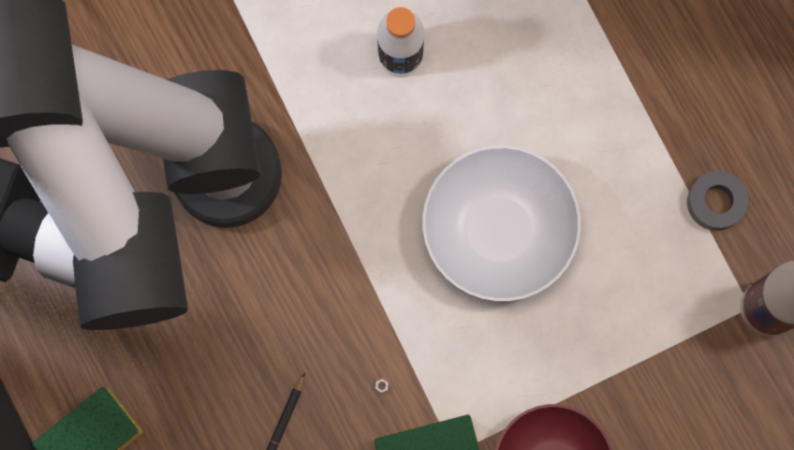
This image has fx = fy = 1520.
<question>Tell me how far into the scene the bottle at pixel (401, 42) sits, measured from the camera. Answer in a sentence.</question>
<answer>I'd estimate 5.2 ft.</answer>
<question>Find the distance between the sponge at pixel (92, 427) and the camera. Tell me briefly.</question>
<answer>5.2 ft from the camera.</answer>
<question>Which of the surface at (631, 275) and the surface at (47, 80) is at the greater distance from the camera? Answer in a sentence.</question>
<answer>The surface at (631, 275) is deeper.</answer>
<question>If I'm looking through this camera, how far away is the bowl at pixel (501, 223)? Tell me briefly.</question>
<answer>Roughly 5.4 ft from the viewpoint.</answer>
